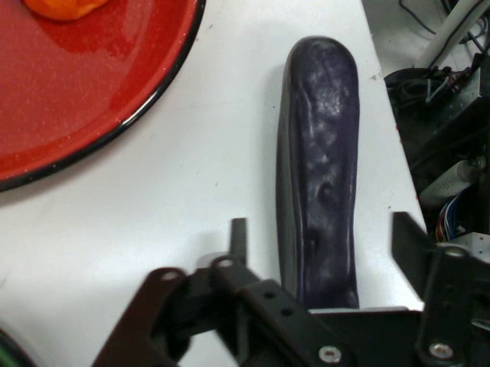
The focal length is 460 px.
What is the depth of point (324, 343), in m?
0.095
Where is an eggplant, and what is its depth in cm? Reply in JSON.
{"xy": [321, 192], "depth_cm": 21.0}
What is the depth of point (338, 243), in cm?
20.5
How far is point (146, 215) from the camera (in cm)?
23.8
